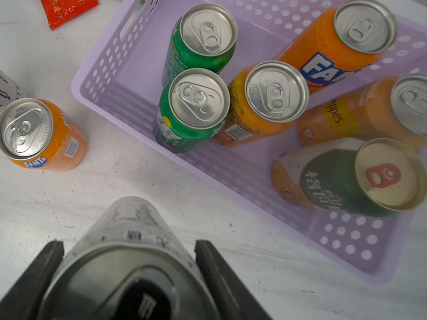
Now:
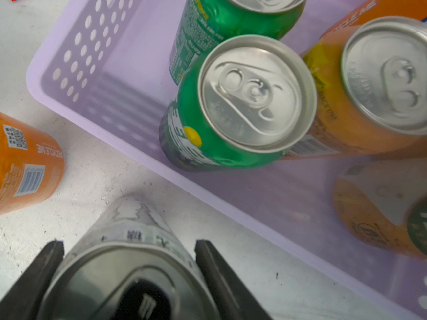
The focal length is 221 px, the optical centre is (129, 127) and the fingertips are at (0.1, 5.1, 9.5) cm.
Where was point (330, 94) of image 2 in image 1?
[240, 101]
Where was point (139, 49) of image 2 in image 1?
[140, 66]
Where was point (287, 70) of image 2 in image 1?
[218, 87]
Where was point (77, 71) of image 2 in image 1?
[99, 82]
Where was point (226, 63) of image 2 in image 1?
[185, 82]
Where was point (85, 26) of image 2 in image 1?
[106, 54]
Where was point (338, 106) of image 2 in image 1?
[244, 107]
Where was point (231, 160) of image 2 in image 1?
[188, 135]
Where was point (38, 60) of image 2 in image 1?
[78, 75]
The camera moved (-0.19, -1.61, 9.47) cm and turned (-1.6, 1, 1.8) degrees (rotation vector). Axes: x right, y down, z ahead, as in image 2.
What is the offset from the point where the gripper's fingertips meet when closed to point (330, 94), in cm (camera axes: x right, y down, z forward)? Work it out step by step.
Match in image 1: (240, 101)
Lens distortion: small
With the camera's turn undone = (240, 101) rotated by (1.6, -1, -1.8) degrees = (235, 92)
Parallax in x = 235 - 330 = -95 px
Pixels from centre = 235 - 129 = 106 px
Depth = (focal length * move right - pixels from centre * move ahead) / parallax = (221 * (-0.19) - 106 * 9.47) / (-95) = (-41.99 - 1003.82) / (-95) = -1045.81 / (-95) = 11.0 cm
Right of the camera = (x - centre x) * depth / focal length = (330 - 129) * 11.0 / 221 = 10.0 cm
Down from the camera = (y - centre y) * depth / focal length = (94 - 127) * 11.0 / 221 = -1.6 cm
From the fingertips = (right, down, depth) - fingertips = (10.0, -1.6, 11.0) - (0.1, 5.1, 9.5) = (9.9, -6.7, 1.5) cm
Is that point where the fingertips would close? no
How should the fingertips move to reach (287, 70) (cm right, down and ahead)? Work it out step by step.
Match in image 1: (218, 87)
Lens distortion: small
With the camera's turn undone = (218, 87) rotated by (1.6, -1, -1.8) degrees = (213, 78)
Parallax in x = 213 - 287 = -74 px
Pixels from centre = 213 - 129 = 84 px
Depth = (focal length * move right - pixels from centre * move ahead) / parallax = (221 * (-0.19) - 84 * 9.47) / (-74) = (-41.99 - 795.48) / (-74) = -837.47 / (-74) = 11.3 cm
Right of the camera: about 8.1 cm
Down from the camera: about -2.7 cm
From the fingertips = (right, down, depth) - fingertips = (8.1, -2.7, 11.3) - (0.1, 5.1, 9.5) = (8.0, -7.8, 1.8) cm
Is that point where the fingertips would close? no
